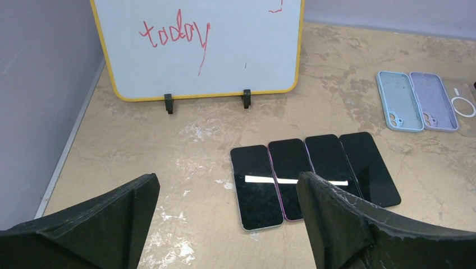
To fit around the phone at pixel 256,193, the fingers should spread 2.6 in.
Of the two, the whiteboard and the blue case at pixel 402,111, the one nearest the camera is the whiteboard.
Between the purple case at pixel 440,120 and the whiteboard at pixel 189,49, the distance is 21.1 in.
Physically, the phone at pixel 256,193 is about 5.6 in in length.
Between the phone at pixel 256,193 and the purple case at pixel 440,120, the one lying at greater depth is the purple case.
